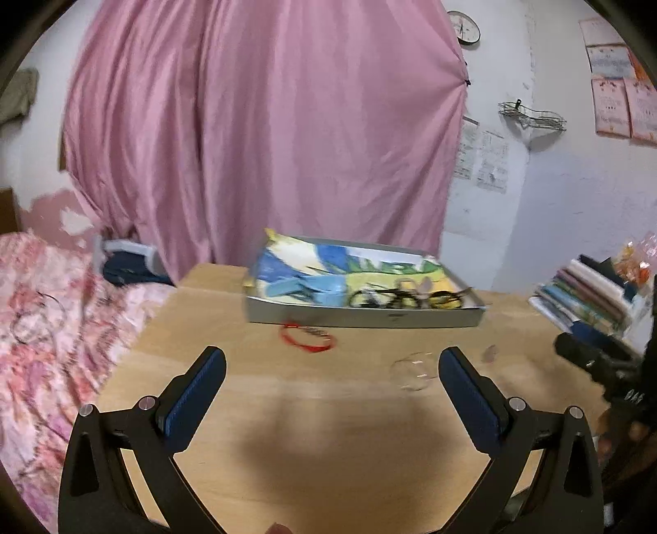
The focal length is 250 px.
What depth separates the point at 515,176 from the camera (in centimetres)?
91.0

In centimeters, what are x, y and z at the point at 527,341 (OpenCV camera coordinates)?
(33.2, 10.9, 31.7)

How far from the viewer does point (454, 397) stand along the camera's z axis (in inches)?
3.34

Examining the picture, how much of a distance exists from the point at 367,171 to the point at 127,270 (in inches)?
35.61

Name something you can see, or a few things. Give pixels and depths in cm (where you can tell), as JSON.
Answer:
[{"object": "shallow grey tray", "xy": [361, 318], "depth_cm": 30.0}, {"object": "pink floral cover", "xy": [53, 328]}, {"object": "wooden table", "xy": [328, 431], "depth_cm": 17.8}, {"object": "pink curtain", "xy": [267, 123], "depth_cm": 76.6}, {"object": "red bracelet", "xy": [306, 336]}]

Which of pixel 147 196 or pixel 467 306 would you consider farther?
pixel 147 196

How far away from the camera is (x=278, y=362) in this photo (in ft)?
0.793

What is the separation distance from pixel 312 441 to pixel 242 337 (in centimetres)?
14.3

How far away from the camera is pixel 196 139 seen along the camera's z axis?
653 millimetres

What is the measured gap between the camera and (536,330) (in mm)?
353

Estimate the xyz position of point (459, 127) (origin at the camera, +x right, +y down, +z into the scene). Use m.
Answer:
(0.496, -0.574, 0.750)

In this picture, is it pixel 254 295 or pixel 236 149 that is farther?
pixel 236 149

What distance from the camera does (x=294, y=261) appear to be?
0.465 m

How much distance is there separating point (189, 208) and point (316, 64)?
0.665 m

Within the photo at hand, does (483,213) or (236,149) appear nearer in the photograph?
(236,149)

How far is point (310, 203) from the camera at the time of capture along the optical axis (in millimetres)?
894

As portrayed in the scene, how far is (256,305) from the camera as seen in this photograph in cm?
27.8

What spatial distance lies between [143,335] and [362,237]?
2.676 feet
